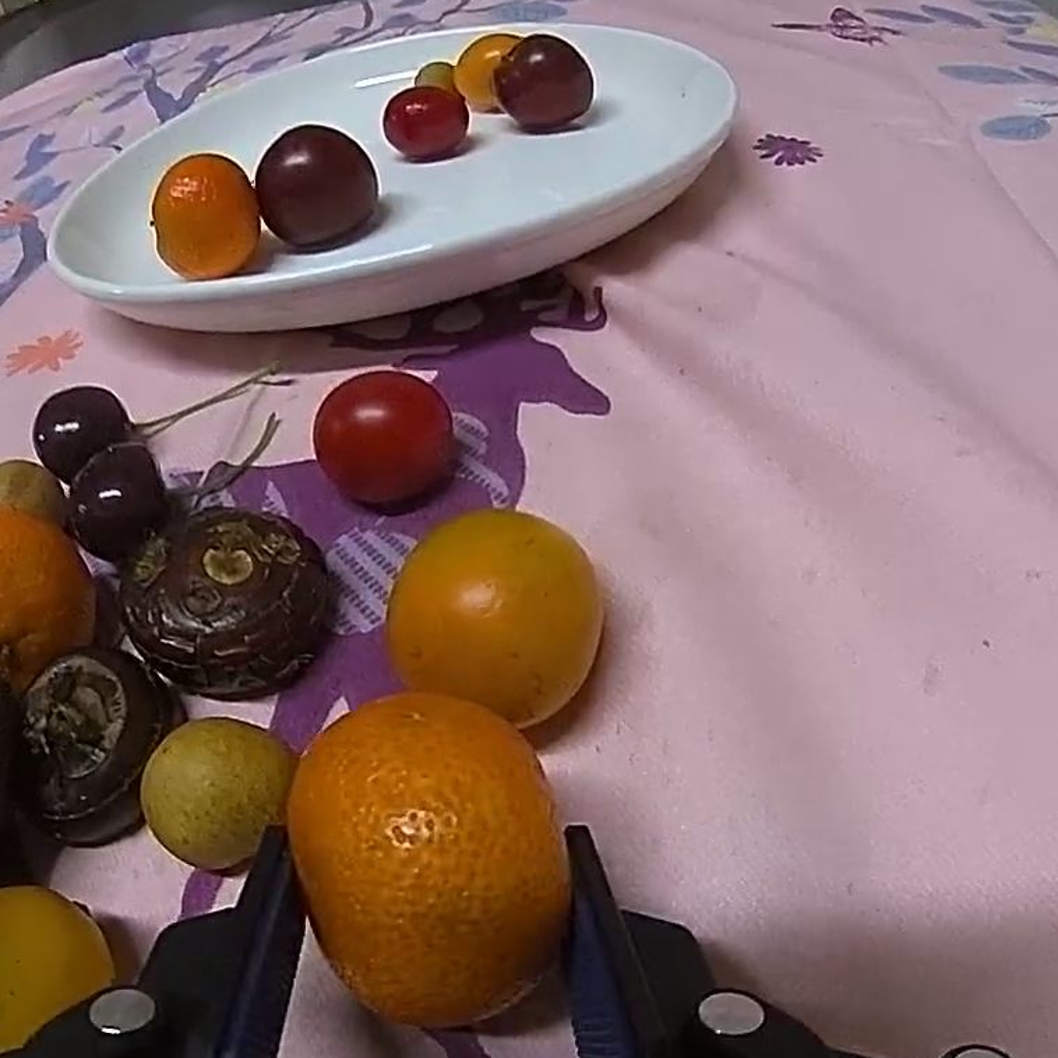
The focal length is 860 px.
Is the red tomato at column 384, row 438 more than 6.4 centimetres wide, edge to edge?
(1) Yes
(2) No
(2)
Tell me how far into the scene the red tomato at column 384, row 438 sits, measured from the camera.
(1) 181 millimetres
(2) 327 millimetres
(1)
